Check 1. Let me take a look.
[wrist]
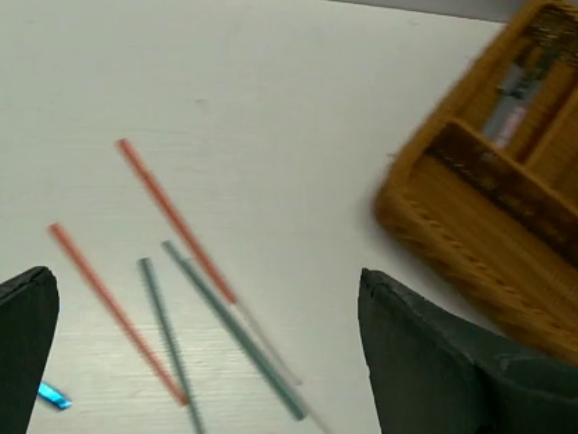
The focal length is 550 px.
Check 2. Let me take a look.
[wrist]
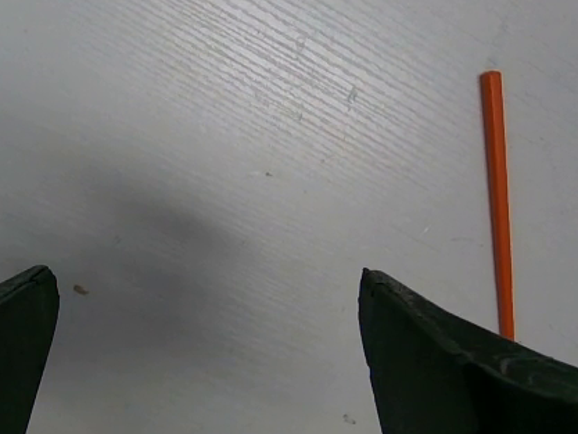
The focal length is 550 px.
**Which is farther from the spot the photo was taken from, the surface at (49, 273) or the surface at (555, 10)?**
The surface at (555, 10).

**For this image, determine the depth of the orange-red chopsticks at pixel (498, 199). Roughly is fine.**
11 inches.

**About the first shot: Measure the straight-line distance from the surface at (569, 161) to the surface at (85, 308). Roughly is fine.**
22 inches.

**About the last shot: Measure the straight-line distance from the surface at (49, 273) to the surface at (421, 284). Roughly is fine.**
7 inches.

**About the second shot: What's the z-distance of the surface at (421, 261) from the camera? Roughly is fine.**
11 inches.

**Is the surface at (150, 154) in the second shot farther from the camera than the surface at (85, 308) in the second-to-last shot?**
No.

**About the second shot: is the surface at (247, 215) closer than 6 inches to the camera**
No.

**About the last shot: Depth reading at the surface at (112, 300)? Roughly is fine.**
10 inches.

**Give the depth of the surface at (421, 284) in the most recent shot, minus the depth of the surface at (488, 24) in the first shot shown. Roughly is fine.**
-18 inches.

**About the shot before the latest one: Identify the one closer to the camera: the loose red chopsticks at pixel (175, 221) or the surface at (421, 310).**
The surface at (421, 310).

